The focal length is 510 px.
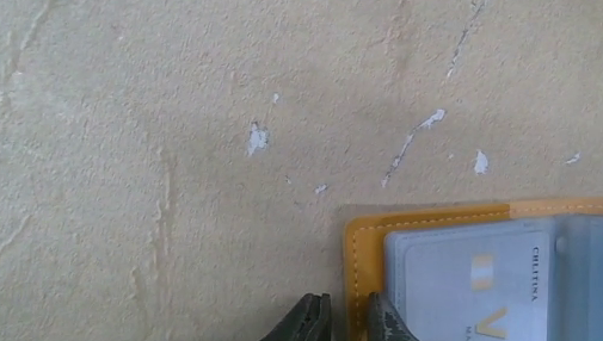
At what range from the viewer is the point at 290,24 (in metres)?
0.147

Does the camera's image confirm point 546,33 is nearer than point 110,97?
No

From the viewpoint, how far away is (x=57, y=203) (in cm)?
13.7

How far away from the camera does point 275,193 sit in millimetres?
147

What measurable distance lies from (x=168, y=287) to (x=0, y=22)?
0.246 ft

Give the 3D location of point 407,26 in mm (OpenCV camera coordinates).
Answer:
(32, -43, 154)

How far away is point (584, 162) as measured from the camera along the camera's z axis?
16.8cm

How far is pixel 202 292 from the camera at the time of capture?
5.67 inches

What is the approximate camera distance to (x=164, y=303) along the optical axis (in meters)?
0.142

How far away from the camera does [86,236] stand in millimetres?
138

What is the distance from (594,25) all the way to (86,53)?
0.512 ft

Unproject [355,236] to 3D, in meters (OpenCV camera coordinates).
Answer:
(0.016, 0.019, 0.149)

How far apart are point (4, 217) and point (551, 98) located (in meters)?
0.162

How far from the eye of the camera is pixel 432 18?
0.510 ft

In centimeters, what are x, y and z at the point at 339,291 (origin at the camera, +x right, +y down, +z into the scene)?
(1.2, 3.6, 15.2)

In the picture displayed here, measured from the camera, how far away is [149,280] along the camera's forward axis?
0.464ft

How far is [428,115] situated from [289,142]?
0.143ft

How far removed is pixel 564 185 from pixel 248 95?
0.109 meters

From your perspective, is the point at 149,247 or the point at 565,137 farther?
the point at 565,137

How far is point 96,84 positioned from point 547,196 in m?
0.140

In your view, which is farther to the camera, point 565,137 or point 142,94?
point 565,137
